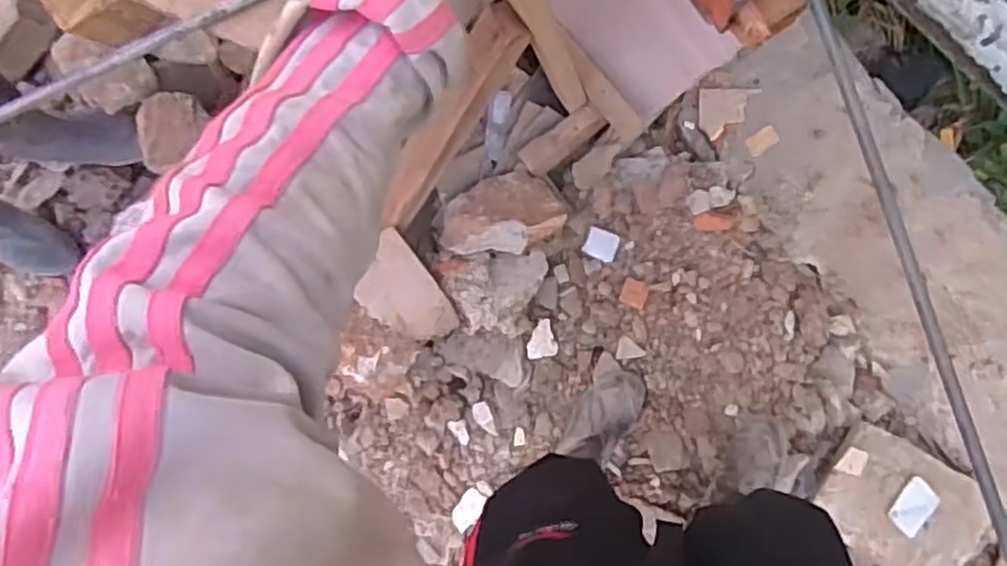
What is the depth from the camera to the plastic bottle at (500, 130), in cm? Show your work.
Edges: (503, 90), (493, 170)
Actual span parallel to the image plane ≈ 14.6 cm
Apparent span = √((503 − 493)² + (170 − 90)²) = 81 px
Focal length ≈ 740 px
Depth = focal length × actual span ÷ apparent span = 740 × 14.6 ÷ 81 = 133.4 cm
